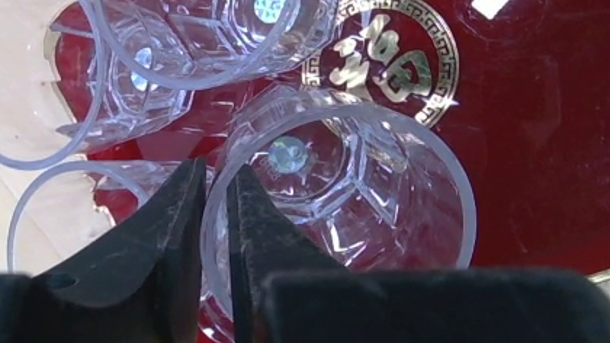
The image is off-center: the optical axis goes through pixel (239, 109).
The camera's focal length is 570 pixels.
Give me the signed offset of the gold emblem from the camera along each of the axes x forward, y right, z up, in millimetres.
(199, 52, 28)
